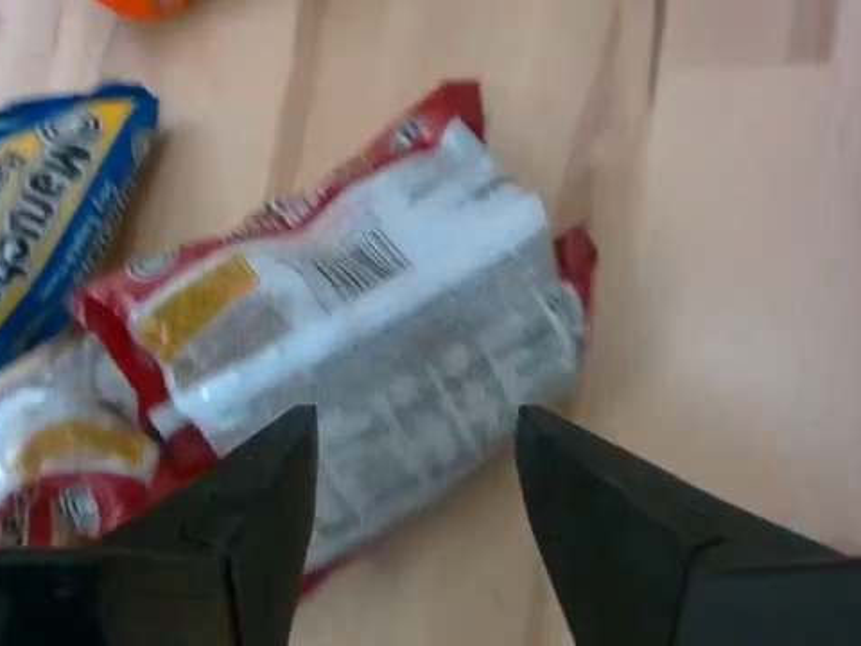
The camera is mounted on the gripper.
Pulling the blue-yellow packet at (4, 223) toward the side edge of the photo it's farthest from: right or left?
Right
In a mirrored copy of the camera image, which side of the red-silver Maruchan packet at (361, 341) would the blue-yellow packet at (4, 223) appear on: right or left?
Right
